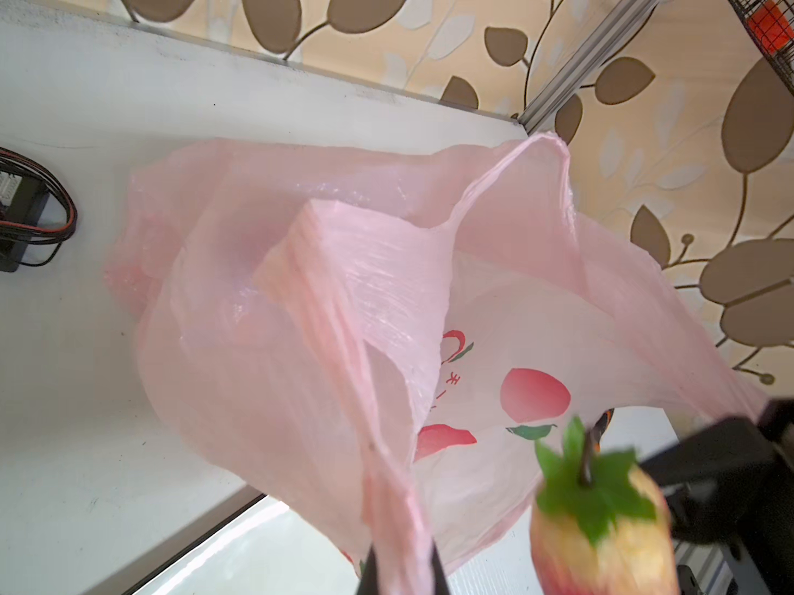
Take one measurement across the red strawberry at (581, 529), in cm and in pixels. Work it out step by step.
Real size ≈ 4.3 cm
Edges: (530, 537), (668, 518)
Apparent size = √((668 - 530)² + (537 - 518)²) = 139 px
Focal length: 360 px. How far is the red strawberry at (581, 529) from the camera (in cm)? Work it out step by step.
Depth = focal length · real size / apparent size = 360 · 4.3 / 139 = 11.1 cm
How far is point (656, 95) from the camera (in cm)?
60.8
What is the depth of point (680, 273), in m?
0.62
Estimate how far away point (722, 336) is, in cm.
58.7
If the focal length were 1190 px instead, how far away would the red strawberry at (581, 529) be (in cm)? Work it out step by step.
Depth = focal length · real size / apparent size = 1190 · 4.3 / 139 = 36.8 cm
